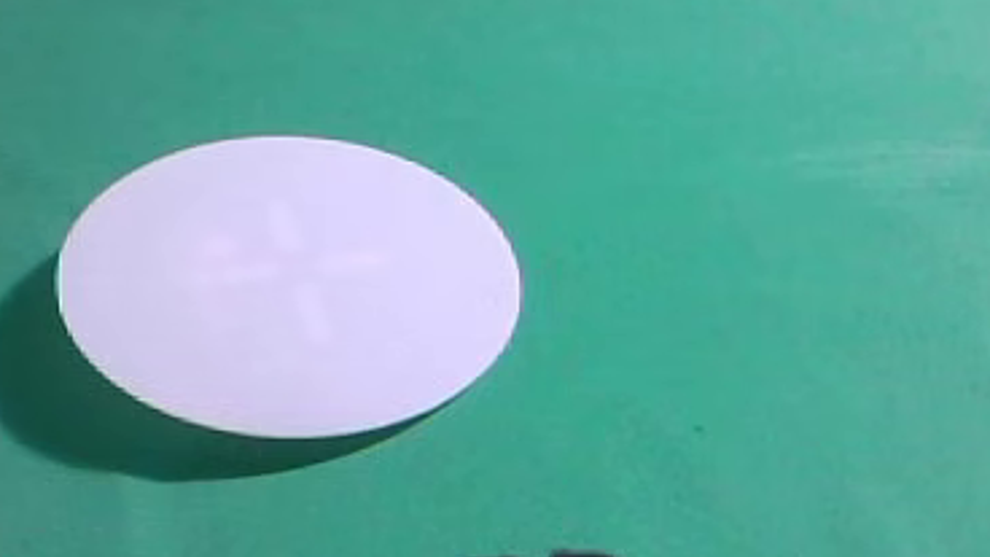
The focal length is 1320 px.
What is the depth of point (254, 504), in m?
0.30
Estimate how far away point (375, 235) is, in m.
0.36
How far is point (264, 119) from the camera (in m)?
0.42
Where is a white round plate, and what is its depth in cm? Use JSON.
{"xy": [270, 286], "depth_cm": 34.2}
